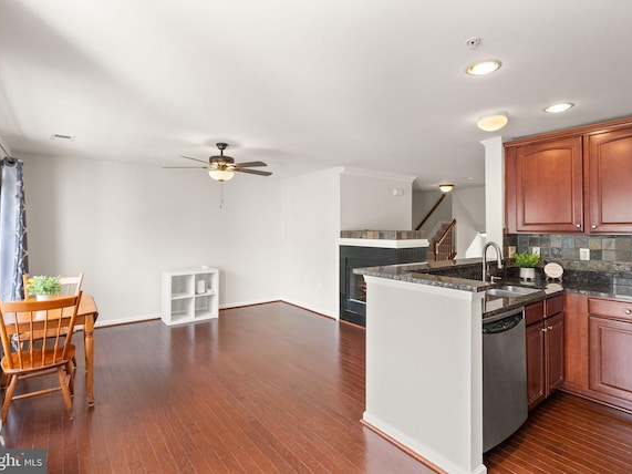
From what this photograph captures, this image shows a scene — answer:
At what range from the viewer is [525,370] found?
231cm

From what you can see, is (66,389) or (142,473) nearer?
(142,473)

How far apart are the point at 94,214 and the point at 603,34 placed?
571 centimetres

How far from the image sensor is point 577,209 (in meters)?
3.03

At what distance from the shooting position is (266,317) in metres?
5.51

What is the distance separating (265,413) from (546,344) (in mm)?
2231

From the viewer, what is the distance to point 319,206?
579cm

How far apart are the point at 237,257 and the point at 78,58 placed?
14.4 ft

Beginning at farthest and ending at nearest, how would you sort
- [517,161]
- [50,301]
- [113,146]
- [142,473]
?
[113,146]
[517,161]
[50,301]
[142,473]

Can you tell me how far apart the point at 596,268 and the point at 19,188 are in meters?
6.08

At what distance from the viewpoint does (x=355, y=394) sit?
2926 millimetres

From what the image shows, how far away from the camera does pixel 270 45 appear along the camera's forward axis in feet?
6.20

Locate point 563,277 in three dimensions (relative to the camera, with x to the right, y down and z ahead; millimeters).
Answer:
(2481, 404, 3366)

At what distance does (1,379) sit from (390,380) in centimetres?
320

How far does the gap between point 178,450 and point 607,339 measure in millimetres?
3222

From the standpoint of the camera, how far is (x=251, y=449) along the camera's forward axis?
222cm

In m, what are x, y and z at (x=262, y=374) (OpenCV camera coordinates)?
(-0.51, 1.34, 3.34)

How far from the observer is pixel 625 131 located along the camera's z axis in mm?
2778

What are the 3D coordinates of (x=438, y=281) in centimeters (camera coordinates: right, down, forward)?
(73, 26, 200)

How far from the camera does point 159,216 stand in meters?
5.45

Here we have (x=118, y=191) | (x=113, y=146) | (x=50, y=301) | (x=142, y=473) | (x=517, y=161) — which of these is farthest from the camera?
(x=118, y=191)

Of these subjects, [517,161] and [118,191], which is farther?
[118,191]
